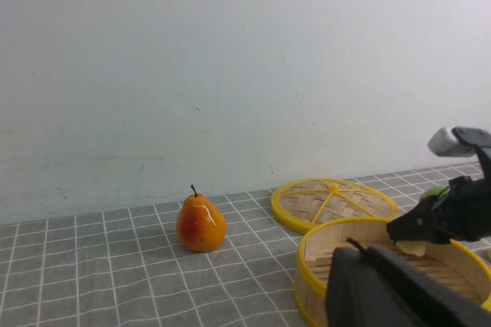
**Judging by the image, how wide do you think the pear is, in mm?**
78mm

**Which is closer to where the photo was taken from, the steamer or the lid?**
the steamer

**Tell me the distance from the viewpoint to the pear. [mm]**
612mm

**When you look at this photo, can you tell me which of the two, the pale dumpling or the grey cloth, is positioned farther away from the camera that took it?**
the grey cloth

